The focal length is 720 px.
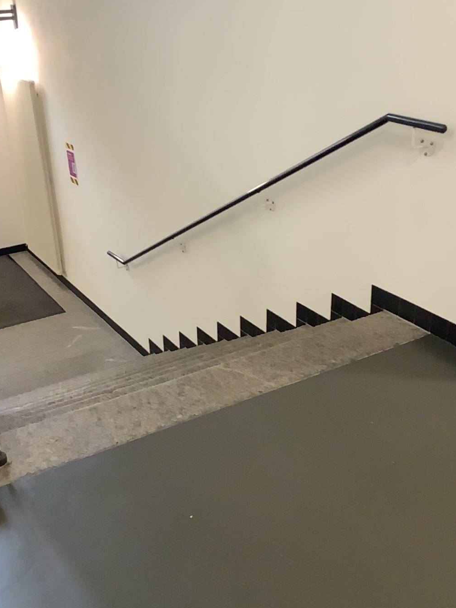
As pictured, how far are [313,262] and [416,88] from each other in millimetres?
1146

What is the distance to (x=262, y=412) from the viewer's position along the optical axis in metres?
2.66

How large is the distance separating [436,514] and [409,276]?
4.38 ft

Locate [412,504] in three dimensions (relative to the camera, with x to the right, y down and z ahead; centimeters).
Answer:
(56, 60, 216)

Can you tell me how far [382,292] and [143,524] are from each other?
175cm

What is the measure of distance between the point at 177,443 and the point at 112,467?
0.80ft

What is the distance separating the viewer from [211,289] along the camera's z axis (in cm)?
484

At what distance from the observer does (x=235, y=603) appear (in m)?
1.84

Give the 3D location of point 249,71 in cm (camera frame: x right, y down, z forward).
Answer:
(11, -124, 387)

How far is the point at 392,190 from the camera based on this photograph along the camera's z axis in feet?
10.4

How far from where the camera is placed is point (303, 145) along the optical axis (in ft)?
11.9

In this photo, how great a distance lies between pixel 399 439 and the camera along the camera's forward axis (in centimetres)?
247

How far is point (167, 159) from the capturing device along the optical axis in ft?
16.1

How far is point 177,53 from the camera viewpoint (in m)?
4.51

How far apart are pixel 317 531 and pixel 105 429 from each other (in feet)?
2.86

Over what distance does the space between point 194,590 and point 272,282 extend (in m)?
2.49

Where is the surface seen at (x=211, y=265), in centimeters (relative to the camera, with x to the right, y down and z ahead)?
(-11, -25, 475)

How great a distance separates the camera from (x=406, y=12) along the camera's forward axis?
2.85 m
